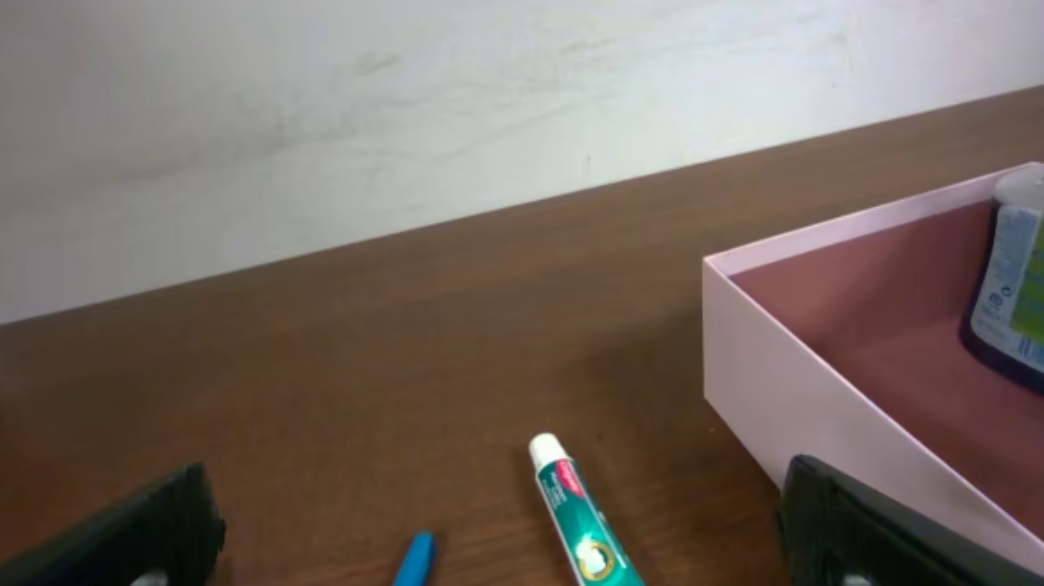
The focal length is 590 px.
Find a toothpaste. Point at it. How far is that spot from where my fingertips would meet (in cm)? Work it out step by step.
Where the fingertips would meet: pixel (497, 492), depth: about 9.5 cm
Toothpaste: pixel (606, 577), depth: about 23.5 cm
Ahead = object depth - fingertip depth = 23.5 - 9.5 = 14.0 cm
Right of the fingertips: about 4.3 cm
Down from the fingertips: about 8.5 cm
Straight-line distance = sqrt(ahead^2 + right^2 + down^2) = sqrt(14.0^2 + 4.3^2 + 8.5^2) = 16.9 cm
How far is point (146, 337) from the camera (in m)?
0.524
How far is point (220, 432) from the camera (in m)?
0.390
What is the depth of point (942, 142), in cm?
55.7
